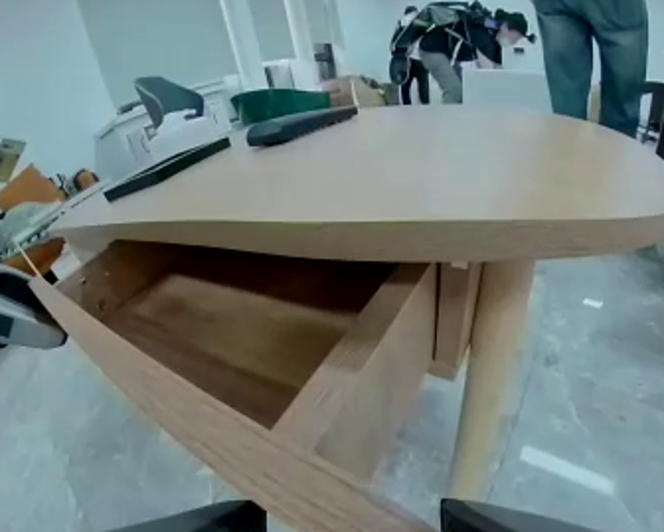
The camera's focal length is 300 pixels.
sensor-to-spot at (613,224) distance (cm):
8.3
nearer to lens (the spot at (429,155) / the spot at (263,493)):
spot at (263,493)
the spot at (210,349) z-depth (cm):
16.9
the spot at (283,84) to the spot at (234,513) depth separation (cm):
388.7
